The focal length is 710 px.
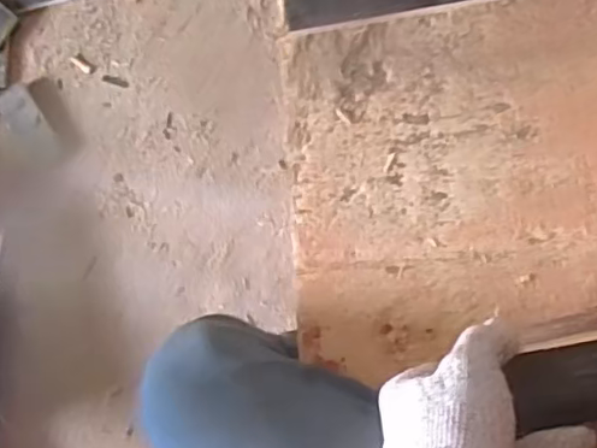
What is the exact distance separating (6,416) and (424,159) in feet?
3.409

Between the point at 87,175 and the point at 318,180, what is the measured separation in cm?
84.0

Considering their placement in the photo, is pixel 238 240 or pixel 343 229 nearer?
pixel 343 229

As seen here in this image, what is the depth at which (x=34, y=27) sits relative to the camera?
125.1 cm

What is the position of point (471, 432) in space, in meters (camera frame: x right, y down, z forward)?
(0.080, 0.097, 0.327)

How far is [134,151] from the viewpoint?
1.221 m

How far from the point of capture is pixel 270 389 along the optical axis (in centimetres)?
45.2

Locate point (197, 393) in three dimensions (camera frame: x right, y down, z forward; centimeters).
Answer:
(-6.4, 10.8, 45.2)

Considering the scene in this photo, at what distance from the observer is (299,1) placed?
0.459 metres

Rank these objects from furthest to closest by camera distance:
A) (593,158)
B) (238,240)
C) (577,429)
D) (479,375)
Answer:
(238,240) > (593,158) > (577,429) > (479,375)

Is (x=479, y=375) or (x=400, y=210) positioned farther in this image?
(x=400, y=210)

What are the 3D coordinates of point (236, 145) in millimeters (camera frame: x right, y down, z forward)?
(-104, -132, 1190)

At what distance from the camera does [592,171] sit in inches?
17.45

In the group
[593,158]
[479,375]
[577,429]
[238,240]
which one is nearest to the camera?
[479,375]

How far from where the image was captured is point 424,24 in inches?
18.43

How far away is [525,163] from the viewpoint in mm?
453

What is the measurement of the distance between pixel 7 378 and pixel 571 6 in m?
1.114

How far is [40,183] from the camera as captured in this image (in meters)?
1.242

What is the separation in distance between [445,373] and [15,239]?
1.061m

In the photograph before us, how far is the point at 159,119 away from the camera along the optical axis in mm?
1215

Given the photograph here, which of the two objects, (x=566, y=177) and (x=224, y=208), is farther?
(x=224, y=208)

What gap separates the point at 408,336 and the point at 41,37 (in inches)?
40.23

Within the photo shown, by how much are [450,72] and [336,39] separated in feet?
0.267
